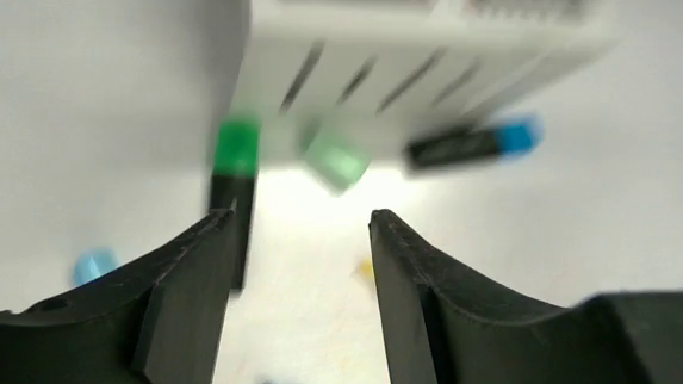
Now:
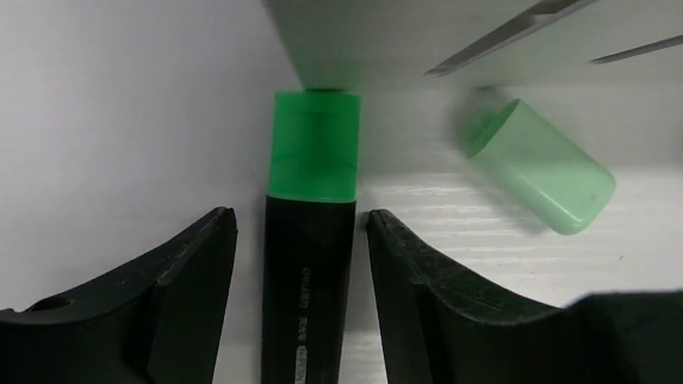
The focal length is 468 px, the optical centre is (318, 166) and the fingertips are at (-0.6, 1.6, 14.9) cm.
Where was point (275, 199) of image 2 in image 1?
[218, 175]
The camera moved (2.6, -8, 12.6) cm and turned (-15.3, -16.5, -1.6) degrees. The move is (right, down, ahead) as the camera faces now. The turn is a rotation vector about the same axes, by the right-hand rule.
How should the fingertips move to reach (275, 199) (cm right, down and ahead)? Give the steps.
Same point in image 1: (218, 175)
Lens distortion: small
With the camera's turn undone = (218, 175) rotated by (15.3, 16.5, 1.6) degrees = (356, 47)
Disparity in y = 47 - 199 = -152 px
Pixels from centre = 47 - 166 = -119 px
Depth = (focal length * move down - pixels from centre * move ahead) / disparity = (468 * (-8) - (-119) * 12.6) / (-152) = (-3744 - (-1499.4)) / (-152) = -2244.6 / (-152) = 14.8 cm
Right of the camera = (x - centre x) * depth / focal length = (275 - 318) * 14.8 / 468 = -1.4 cm
Down from the camera = (y - centre y) * depth / focal length = (199 - 166) * 14.8 / 468 = 1.0 cm
Offset = (right, down, depth) - fingertips = (-1.4, 1.0, 14.8) - (-0.6, 1.6, 14.9) = (-0.8, -0.6, -0.1) cm
Between the fingers? yes
